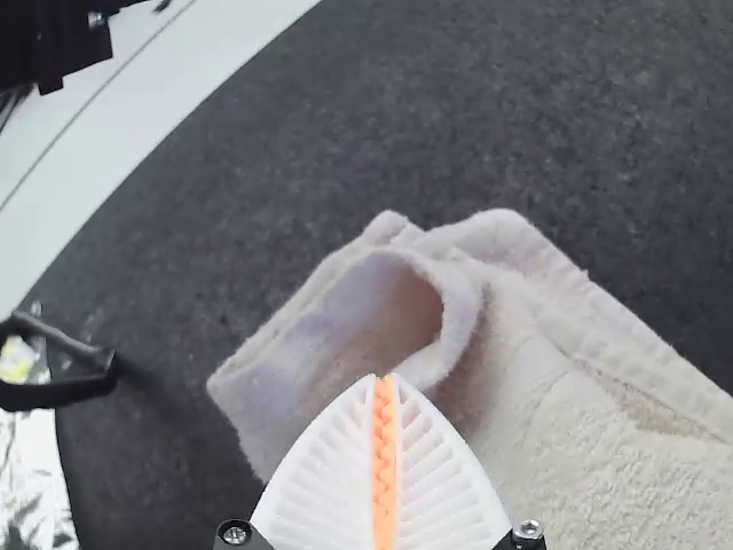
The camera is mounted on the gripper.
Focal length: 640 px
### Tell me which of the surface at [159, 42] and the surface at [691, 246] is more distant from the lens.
surface at [159, 42]

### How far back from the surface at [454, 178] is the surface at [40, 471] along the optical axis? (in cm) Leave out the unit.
4.6

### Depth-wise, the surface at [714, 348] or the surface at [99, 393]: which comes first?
surface at [714, 348]

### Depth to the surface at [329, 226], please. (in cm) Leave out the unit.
30.4

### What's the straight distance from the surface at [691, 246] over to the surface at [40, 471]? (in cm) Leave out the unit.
37.1

